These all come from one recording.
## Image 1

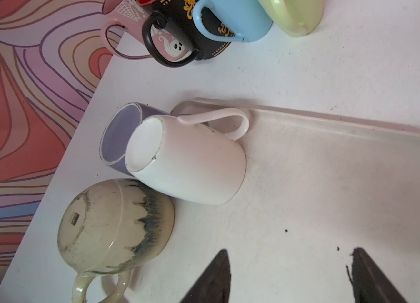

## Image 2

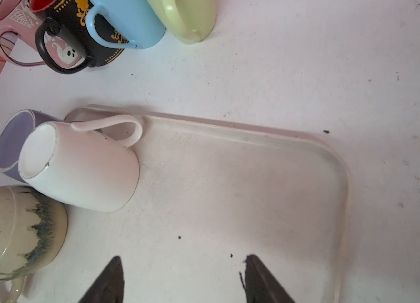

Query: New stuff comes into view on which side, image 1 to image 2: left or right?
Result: right
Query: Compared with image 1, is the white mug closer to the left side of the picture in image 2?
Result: yes
